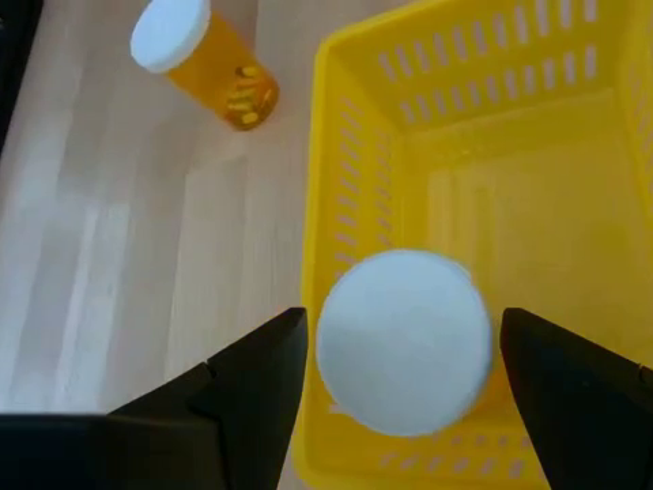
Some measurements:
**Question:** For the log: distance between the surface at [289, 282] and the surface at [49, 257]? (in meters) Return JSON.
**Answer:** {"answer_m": 0.202}

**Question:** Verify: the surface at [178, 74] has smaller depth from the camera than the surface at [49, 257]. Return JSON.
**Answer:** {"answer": true}

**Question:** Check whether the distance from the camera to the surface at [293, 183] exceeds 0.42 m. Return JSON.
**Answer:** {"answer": false}

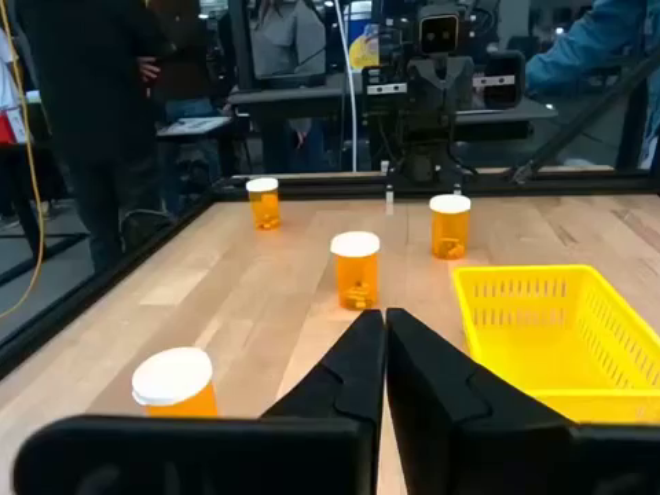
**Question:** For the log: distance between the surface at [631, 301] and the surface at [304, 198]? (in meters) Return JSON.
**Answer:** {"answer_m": 0.479}

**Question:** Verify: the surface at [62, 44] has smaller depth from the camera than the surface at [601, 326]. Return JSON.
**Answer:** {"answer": false}

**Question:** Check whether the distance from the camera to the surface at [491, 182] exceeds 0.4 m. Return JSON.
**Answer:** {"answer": true}

